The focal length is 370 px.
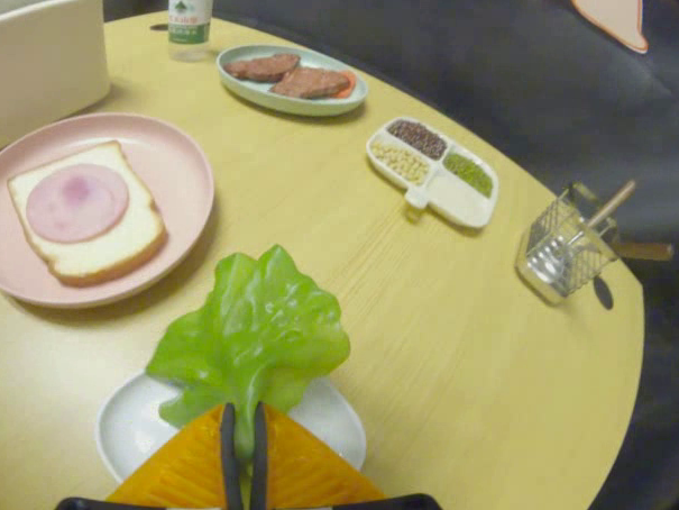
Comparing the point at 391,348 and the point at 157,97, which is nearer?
the point at 391,348

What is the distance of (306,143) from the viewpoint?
382 millimetres

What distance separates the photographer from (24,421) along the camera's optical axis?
0.136 meters

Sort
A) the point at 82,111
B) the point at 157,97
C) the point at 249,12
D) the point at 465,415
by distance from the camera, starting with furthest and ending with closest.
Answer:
the point at 249,12 > the point at 157,97 > the point at 82,111 > the point at 465,415

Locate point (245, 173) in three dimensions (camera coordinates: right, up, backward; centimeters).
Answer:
(-8.4, 8.7, -32.4)

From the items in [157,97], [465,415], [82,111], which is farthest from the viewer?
[157,97]

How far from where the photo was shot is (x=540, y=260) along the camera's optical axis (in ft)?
1.140

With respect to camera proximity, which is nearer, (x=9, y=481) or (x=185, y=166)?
(x=9, y=481)

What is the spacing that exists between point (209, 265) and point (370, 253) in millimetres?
136

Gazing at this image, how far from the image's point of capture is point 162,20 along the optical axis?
53.0 cm

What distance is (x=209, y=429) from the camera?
0.361ft

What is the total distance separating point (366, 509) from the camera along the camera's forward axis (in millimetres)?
65

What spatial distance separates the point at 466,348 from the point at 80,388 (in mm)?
289

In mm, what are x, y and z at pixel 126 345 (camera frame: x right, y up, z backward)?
(-130, -66, -195)

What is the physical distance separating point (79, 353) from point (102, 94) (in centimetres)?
31.6

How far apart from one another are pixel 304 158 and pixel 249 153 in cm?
5.6

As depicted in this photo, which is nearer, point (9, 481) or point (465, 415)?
point (9, 481)

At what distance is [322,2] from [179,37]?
1.096 ft

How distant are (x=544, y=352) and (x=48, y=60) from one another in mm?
568

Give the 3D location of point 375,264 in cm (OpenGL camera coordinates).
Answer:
(3.1, -0.9, -31.1)

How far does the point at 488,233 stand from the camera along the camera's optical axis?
15.34 inches

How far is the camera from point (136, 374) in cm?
17.2

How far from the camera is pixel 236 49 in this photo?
0.429 meters
